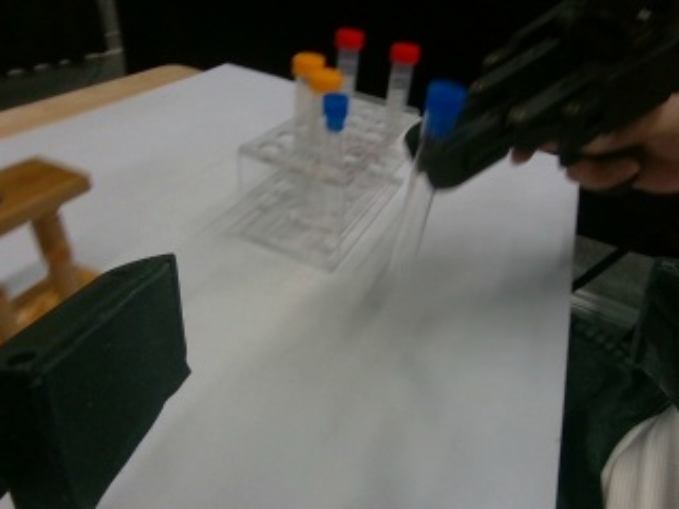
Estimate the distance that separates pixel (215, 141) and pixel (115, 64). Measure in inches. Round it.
92 in
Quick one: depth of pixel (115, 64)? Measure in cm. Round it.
240 cm
